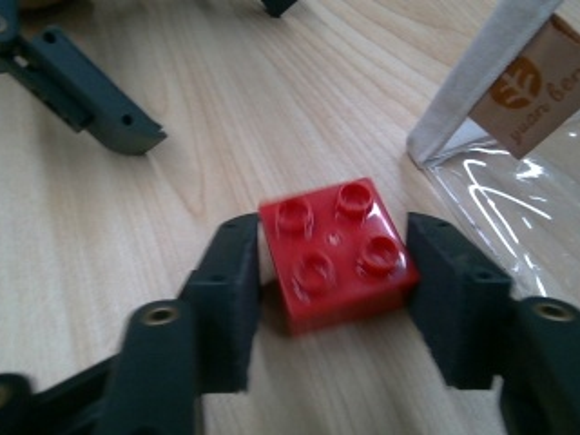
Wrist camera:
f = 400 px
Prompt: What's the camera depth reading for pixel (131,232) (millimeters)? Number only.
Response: 121

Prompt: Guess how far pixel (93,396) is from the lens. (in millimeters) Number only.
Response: 61

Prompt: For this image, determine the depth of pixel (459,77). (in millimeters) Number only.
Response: 100

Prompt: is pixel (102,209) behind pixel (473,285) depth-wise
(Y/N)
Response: Y

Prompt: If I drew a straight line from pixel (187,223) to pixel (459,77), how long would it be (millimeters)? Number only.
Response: 87

